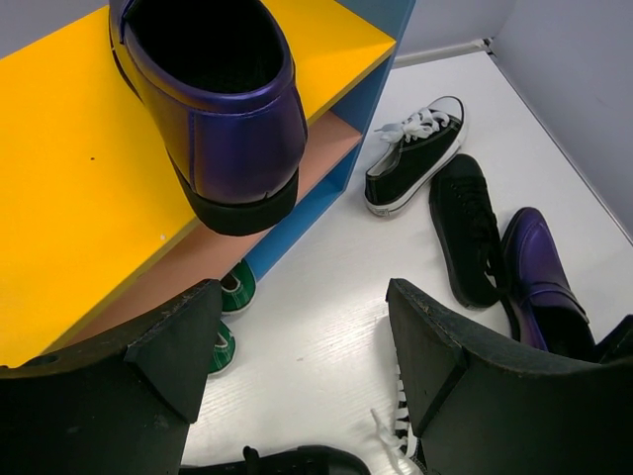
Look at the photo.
From the hand's current position, the glossy purple loafer at (208, 64) is to the left.
Projected onto the approach axis, the distance from the fingertips to the yellow board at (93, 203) comes to 3.8 inches.
To line the gripper up with the yellow board, it needs to move 5.5 inches to the left.
Counting only the direction the gripper points, the glossy purple loafer at (208, 64) is ahead of the jaw tips by 7.3 inches.
